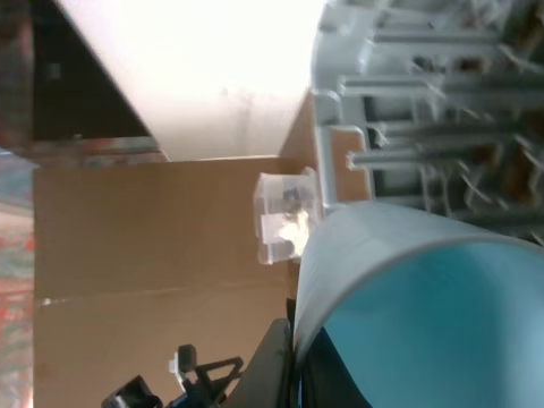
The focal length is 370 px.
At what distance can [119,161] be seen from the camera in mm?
1246

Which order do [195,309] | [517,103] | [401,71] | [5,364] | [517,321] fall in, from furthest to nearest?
[5,364]
[195,309]
[401,71]
[517,103]
[517,321]

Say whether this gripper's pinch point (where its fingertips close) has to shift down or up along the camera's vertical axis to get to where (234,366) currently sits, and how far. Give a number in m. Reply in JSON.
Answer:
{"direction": "down", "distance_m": 0.242}

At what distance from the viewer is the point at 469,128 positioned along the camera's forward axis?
191mm

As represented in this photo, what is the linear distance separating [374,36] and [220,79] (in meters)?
0.47

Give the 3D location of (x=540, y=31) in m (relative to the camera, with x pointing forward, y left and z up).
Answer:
(0.173, -0.134, 0.087)

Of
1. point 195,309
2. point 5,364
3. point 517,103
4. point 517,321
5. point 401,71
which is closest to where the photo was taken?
point 517,321

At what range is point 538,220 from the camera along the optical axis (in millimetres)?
130

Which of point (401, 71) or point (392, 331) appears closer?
point (392, 331)

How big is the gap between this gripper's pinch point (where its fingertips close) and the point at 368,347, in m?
0.06

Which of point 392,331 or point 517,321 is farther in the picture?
point 392,331

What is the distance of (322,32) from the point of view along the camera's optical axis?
0.28 meters

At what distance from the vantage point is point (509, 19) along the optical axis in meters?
0.19

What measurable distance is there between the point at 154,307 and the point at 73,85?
746 mm

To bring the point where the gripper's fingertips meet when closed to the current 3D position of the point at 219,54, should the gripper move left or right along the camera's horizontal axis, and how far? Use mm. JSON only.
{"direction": "left", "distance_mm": 91}

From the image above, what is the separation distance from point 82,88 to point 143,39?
77.4 centimetres

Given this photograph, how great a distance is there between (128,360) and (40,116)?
0.80 meters

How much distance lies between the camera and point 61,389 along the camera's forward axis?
1.14 m

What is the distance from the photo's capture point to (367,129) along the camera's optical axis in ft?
0.98

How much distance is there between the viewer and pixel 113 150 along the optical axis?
4.077ft

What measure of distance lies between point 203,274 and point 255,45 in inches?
32.12

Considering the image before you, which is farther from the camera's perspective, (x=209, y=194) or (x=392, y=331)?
(x=209, y=194)

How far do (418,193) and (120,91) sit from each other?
625 millimetres

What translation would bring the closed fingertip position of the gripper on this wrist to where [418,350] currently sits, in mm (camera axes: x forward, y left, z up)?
(45, -51, -23)

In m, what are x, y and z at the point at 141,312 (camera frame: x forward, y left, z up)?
(1.180, 0.407, -0.339)

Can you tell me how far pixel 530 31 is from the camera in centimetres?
18.0

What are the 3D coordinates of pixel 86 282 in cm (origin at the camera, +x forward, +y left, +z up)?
(117.7, 57.1, -24.4)
